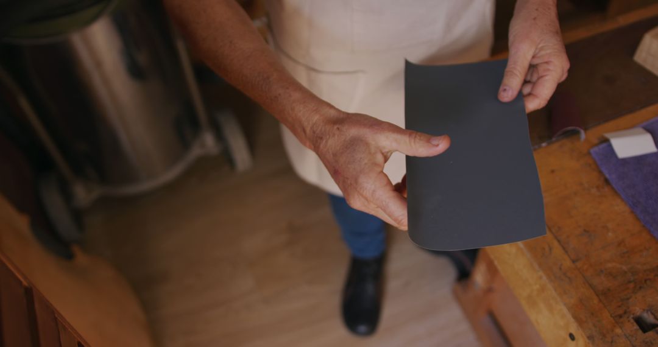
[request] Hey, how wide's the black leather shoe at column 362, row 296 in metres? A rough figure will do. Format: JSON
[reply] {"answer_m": 0.1}
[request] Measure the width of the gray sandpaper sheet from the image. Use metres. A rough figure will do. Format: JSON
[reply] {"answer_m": 0.2}
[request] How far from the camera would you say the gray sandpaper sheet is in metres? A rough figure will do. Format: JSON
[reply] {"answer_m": 1.0}
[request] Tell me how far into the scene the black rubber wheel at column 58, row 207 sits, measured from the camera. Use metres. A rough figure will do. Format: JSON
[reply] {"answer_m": 1.8}
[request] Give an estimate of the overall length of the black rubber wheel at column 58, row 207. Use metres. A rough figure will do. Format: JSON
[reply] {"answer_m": 0.2}
